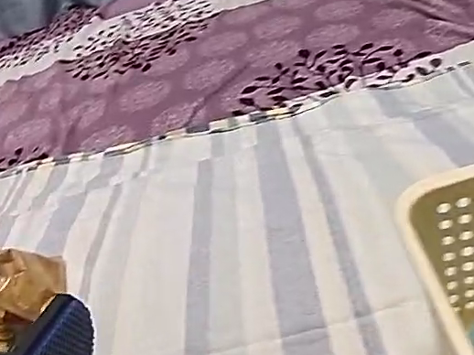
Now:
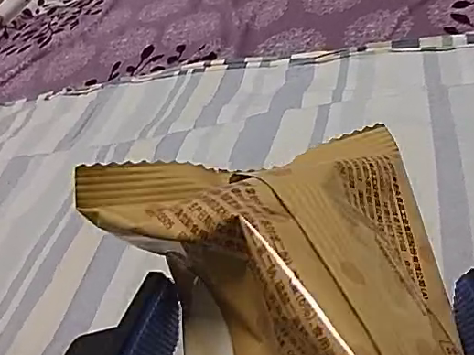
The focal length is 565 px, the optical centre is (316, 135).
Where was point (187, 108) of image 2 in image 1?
[22, 199]
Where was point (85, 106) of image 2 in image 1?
out of view
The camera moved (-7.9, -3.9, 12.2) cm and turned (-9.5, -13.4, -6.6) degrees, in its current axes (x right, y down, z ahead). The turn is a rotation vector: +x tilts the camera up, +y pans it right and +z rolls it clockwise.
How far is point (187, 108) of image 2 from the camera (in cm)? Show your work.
Same point in image 1: (22, 199)
Lens distortion: too large to triangulate
Depth ≈ 64.7 cm
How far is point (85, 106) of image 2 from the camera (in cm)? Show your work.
Same point in image 1: out of view, so can't triangulate
Depth ≈ 71.2 cm
